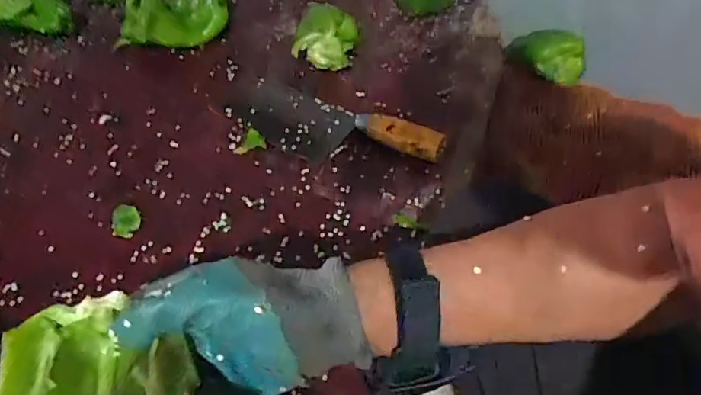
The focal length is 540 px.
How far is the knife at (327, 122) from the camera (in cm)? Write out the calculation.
Edge pixels: (234, 105), (435, 161)
Physical span across the line of sight ≈ 22.4 cm
Span in the image = √((435 − 234)² + (161 − 105)²) = 209 px
Distance = focal length × physical span / span in the image = 540 × 22.4 / 209 = 57.9 cm
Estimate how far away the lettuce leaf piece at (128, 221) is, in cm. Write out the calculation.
Edge pixels: (126, 204), (126, 238)
Physical span across the line of sight ≈ 3.3 cm
Span in the image = 238 − 204 = 34 px
Distance = focal length × physical span / span in the image = 540 × 3.3 / 34 = 52.4 cm
